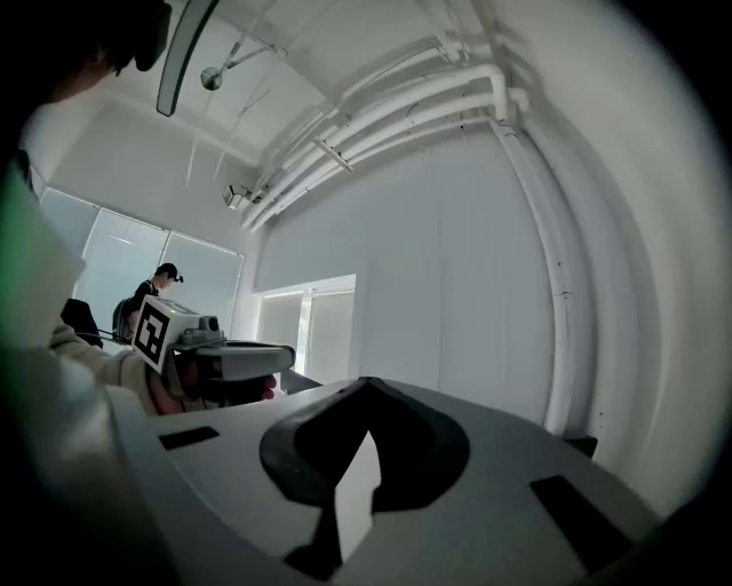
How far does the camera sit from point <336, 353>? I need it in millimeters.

1360

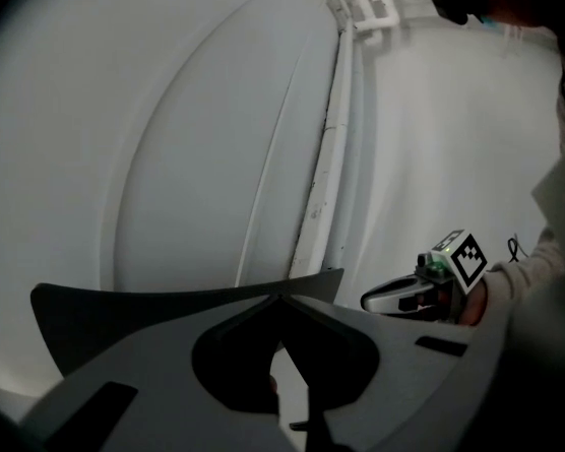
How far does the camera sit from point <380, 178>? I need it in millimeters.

836

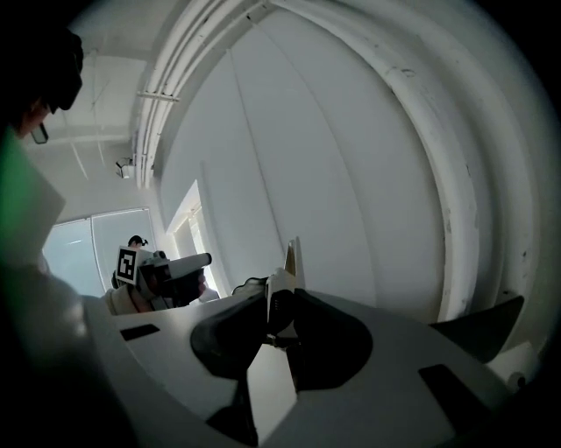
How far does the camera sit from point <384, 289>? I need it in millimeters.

311

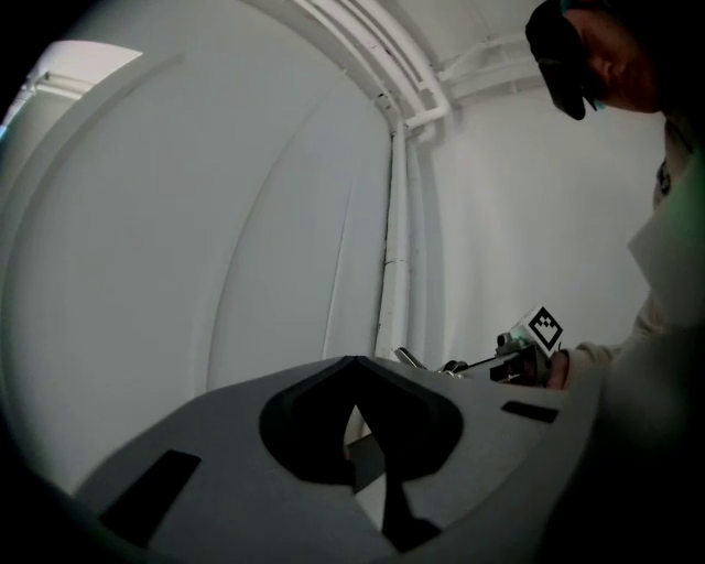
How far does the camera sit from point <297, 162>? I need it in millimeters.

408

